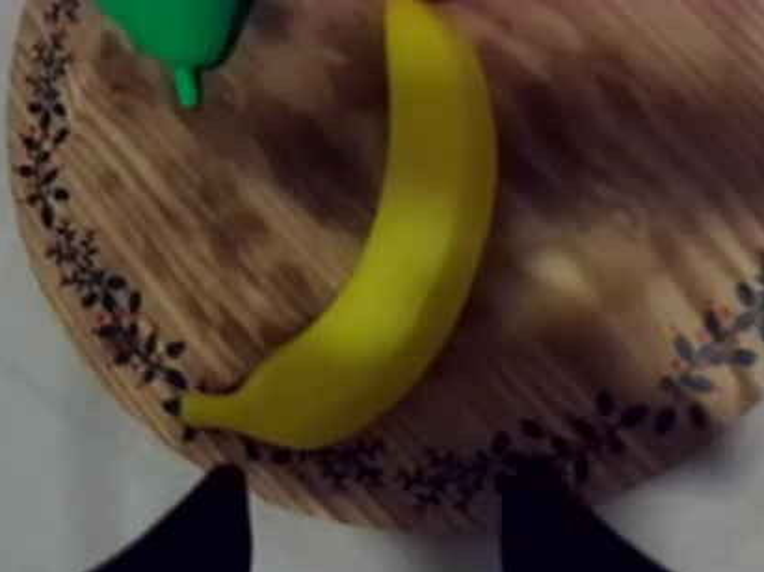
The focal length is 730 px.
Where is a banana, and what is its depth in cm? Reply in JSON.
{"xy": [415, 251], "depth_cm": 18.5}
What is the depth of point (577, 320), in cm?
20.9
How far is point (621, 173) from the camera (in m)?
0.20
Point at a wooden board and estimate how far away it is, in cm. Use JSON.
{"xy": [653, 225], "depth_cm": 20.1}
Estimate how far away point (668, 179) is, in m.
0.20
